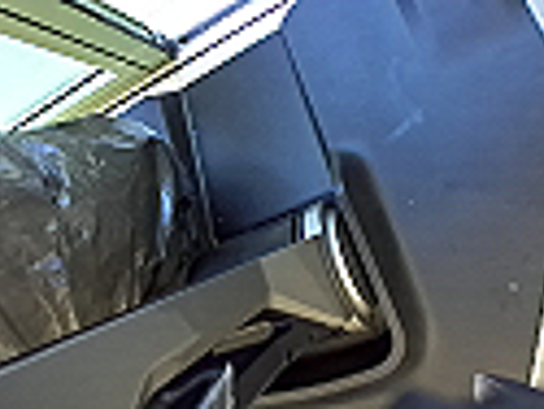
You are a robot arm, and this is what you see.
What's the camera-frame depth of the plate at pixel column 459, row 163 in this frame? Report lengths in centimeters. 36.5 centimeters
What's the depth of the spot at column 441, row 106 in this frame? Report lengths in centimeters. 38.0 centimeters
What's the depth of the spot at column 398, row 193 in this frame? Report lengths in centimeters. 38.5 centimeters
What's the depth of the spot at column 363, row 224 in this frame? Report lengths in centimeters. 39.0 centimeters
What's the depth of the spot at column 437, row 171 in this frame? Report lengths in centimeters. 37.3 centimeters
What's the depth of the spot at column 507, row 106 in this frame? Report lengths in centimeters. 35.1 centimeters
